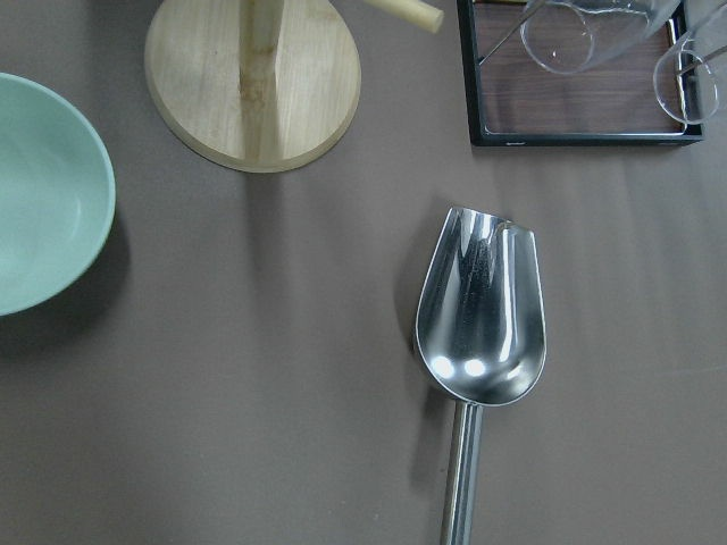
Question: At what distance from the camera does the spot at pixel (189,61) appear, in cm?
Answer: It's about 35.8 cm away.

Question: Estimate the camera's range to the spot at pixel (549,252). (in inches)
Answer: About 16.5 in.

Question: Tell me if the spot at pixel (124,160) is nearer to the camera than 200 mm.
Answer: No

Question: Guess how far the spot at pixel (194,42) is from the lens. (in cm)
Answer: Maybe 36.0 cm.

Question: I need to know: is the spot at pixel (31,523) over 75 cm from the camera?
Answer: No

